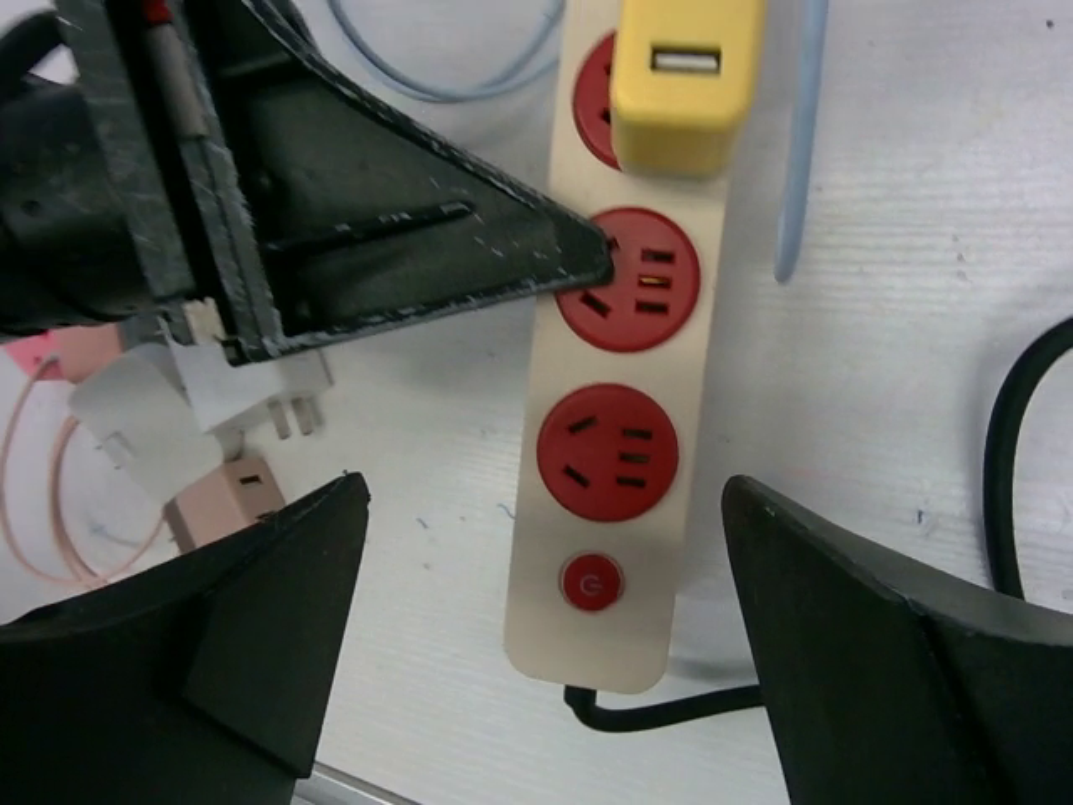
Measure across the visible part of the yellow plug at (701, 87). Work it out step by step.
Physical size ~ 2.6 cm
Edge pixels: (610, 81), (754, 91)
Size in the image = sqrt((754 - 610)**2 + (91 - 81)**2) = 144 px
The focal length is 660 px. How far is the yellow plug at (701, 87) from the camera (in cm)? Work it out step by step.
Depth = focal length * physical size / size in the image = 660 * 2.6 / 144 = 11.9 cm
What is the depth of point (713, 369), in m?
0.217
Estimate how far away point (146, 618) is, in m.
0.071
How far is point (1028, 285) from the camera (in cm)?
18.0
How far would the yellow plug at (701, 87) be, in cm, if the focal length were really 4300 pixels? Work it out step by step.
Depth = focal length * physical size / size in the image = 4300 * 2.6 / 144 = 77.6 cm
